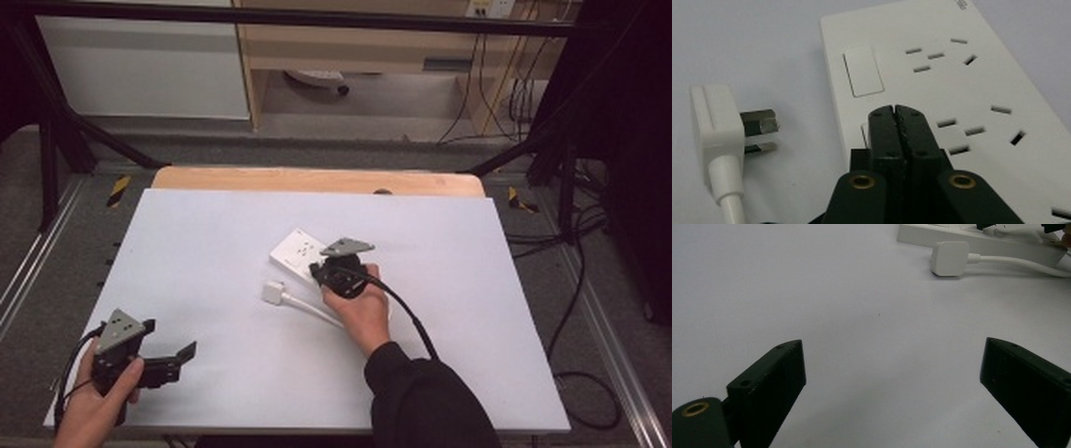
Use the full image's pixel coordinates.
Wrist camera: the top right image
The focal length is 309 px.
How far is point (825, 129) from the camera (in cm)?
15.4
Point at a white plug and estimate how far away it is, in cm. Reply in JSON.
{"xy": [719, 128], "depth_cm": 11.7}
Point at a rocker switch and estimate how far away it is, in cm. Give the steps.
Position in the image: (862, 71)
Edges: (849, 75), (876, 68)
Size in the image = √((876 - 849)² + (75 - 68)²) = 28 px
True size ≈ 1.3 cm
Depth = focal length · true size / size in the image = 309 · 1.3 / 28 = 14.3 cm
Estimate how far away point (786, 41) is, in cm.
19.7
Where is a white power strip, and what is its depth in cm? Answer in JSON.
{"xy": [963, 105], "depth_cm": 12.6}
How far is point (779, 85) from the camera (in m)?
0.175
